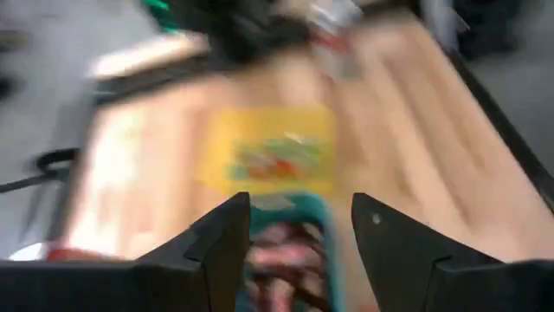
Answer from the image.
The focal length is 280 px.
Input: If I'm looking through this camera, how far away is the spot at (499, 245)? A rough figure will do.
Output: 33 cm
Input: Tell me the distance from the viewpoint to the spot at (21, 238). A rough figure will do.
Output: 168 cm
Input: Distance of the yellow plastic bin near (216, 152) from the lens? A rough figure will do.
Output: 43 cm
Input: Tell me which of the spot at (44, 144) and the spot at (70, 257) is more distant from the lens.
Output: the spot at (44, 144)
